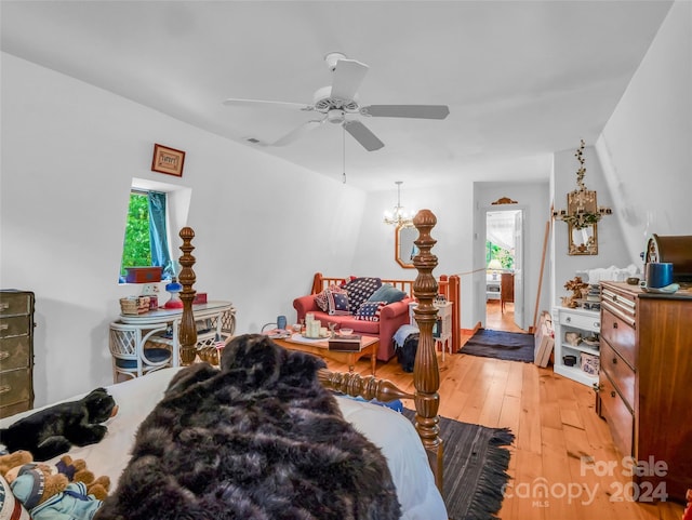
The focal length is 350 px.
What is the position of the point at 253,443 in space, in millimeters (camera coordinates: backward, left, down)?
(-845, 224, 445)

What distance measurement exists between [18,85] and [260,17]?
65.5 inches

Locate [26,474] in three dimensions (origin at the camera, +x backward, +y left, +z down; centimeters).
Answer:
(-84, 77, 52)

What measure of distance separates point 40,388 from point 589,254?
5134 millimetres

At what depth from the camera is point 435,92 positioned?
252cm

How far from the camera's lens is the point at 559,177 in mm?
4016

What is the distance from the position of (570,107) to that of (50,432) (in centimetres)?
372

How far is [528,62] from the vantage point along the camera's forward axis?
84.1 inches

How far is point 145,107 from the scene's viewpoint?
9.16 ft

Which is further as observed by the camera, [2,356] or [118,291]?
[118,291]

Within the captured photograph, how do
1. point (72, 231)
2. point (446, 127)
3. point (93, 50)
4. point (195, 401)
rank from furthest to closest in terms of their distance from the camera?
point (446, 127) > point (72, 231) > point (93, 50) > point (195, 401)

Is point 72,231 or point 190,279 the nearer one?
point 190,279

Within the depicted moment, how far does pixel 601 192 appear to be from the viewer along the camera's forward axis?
3.80 m

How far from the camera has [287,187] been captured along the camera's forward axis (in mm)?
4477

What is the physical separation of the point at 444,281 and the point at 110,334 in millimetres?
3660

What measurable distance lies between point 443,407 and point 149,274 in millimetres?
2868

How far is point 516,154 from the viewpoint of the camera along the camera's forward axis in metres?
4.08

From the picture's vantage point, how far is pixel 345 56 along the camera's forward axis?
2.07 meters

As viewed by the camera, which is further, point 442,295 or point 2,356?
point 442,295

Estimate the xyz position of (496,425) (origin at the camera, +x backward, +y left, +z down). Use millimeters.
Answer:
(-2662, -1150, 1262)

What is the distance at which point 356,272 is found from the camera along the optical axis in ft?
21.9

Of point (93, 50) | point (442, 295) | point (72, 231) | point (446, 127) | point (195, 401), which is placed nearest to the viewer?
point (195, 401)

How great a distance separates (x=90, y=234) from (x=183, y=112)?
3.97ft
